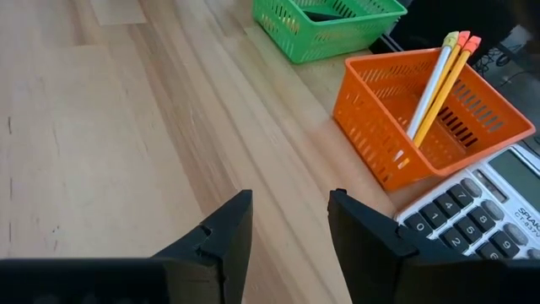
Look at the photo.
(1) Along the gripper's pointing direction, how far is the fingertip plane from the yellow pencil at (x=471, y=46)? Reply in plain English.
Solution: Roughly 0.194 m.
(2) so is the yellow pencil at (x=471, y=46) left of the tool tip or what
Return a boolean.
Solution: false
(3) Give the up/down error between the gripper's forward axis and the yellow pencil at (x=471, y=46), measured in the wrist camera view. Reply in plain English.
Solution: Estimate: 0.061 m up.
